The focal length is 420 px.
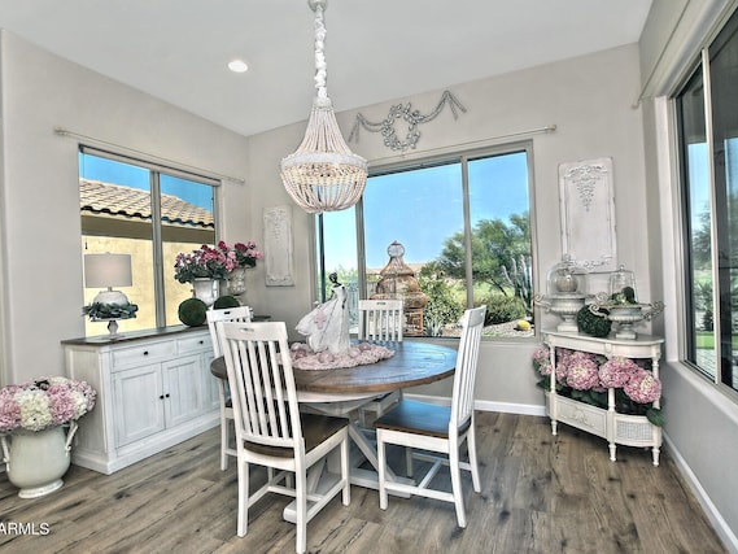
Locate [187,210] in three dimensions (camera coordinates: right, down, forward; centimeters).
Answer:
(-185, -67, 423)

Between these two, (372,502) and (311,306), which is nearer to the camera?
(372,502)

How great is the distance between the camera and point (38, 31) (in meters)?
2.79

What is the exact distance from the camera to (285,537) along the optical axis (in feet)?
6.56

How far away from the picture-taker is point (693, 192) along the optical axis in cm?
246

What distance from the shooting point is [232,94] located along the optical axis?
3.82 meters

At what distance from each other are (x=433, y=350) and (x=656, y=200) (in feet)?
6.10

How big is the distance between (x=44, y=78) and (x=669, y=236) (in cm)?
446

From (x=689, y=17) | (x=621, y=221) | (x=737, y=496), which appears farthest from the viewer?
(x=621, y=221)

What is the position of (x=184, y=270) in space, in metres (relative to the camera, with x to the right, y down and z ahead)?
(-1.68, -0.06, 3.78)

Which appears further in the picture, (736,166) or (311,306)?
(311,306)

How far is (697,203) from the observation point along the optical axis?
7.88 feet

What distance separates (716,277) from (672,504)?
1.19 m

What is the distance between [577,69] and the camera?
3.38 m

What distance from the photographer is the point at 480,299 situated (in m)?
3.87

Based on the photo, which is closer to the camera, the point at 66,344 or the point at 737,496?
the point at 737,496

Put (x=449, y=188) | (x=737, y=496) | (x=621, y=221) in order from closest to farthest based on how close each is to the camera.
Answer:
(x=737, y=496)
(x=621, y=221)
(x=449, y=188)

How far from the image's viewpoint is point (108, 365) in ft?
9.24

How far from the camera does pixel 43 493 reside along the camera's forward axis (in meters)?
2.49

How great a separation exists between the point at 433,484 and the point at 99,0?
352cm

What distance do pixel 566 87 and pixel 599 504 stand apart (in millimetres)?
3048

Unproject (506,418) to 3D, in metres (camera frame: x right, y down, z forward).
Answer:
(1.16, 1.19, 3.50)

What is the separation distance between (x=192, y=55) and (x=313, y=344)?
2429 millimetres
